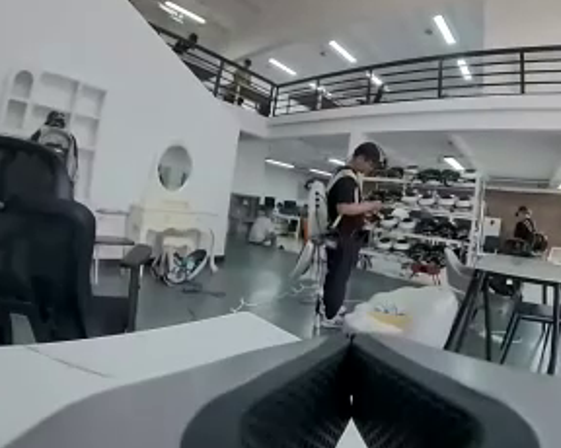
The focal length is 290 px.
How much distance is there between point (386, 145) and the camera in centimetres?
513.8

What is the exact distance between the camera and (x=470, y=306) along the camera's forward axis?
193.0 centimetres

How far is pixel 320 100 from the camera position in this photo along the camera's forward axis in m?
5.74

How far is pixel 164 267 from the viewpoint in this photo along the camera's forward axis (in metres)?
3.06

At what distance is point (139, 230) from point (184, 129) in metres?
1.38

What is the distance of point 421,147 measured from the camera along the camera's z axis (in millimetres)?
4875

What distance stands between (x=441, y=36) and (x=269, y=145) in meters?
4.34

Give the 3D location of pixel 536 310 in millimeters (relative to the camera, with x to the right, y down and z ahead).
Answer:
(1989, 763, 1757)

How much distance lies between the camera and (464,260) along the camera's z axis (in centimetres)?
351.2

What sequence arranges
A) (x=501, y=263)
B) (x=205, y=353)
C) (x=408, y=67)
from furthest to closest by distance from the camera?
1. (x=408, y=67)
2. (x=501, y=263)
3. (x=205, y=353)

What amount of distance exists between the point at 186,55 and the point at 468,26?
546.1cm

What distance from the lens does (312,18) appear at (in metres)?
5.29

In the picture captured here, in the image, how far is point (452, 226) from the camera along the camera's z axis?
12.352ft

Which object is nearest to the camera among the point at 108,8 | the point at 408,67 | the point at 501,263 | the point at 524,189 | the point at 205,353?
the point at 205,353

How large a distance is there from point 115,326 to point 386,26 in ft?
20.62

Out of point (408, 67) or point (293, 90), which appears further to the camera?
point (293, 90)

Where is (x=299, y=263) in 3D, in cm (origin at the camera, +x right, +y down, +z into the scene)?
(14.1, 31.7, 232.6)

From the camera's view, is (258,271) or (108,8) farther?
(258,271)

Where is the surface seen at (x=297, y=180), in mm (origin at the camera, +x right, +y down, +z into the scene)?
(359, -991, 6604)

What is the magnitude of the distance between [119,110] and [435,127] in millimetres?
4000

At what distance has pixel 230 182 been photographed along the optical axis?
4.34 metres

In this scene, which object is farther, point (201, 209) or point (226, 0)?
point (226, 0)

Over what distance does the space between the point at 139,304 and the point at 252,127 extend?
419.1cm
